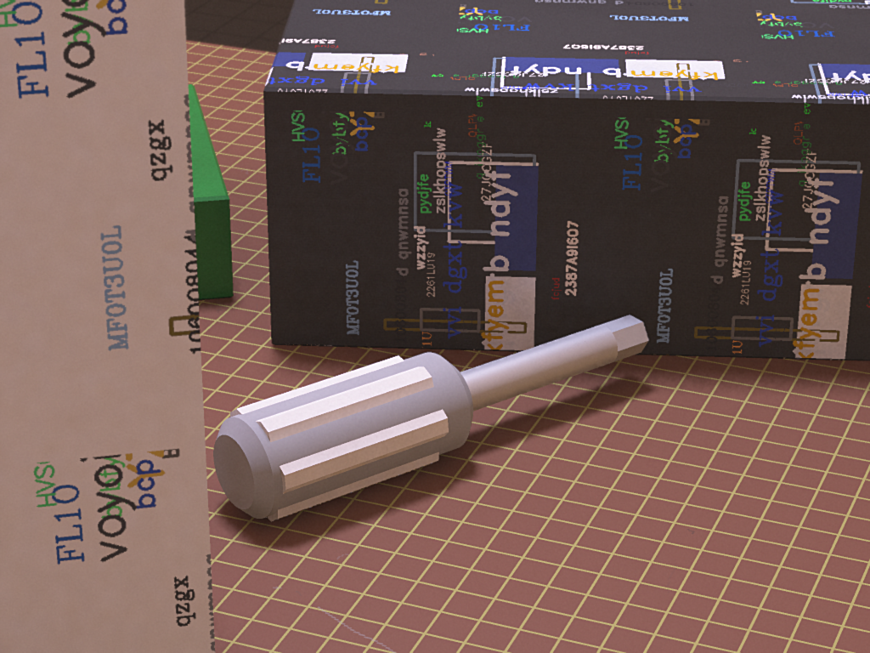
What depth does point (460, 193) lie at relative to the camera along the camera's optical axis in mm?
533

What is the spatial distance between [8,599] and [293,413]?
0.115 metres

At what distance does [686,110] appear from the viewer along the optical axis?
52.1cm

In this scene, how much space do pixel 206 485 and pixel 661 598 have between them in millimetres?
124

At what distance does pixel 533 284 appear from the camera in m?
0.543

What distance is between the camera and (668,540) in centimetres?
47.4

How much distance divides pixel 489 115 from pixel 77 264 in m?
0.195

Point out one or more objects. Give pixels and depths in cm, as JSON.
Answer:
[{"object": "screwdriver", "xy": [386, 419], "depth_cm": 48.3}]

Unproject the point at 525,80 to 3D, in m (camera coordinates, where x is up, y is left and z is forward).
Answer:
(0.058, -0.021, 0.529)

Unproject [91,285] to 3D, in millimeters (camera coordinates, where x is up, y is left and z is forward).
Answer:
(6, 53, 347)

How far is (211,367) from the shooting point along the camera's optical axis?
0.544 m

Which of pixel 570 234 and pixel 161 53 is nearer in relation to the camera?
pixel 161 53

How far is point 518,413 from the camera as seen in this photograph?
1.718ft

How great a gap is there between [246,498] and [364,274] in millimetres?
89

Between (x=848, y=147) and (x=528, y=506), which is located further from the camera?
(x=848, y=147)

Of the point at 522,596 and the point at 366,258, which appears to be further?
the point at 366,258

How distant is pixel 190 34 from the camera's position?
2774mm

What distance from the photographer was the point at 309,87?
1.721 feet
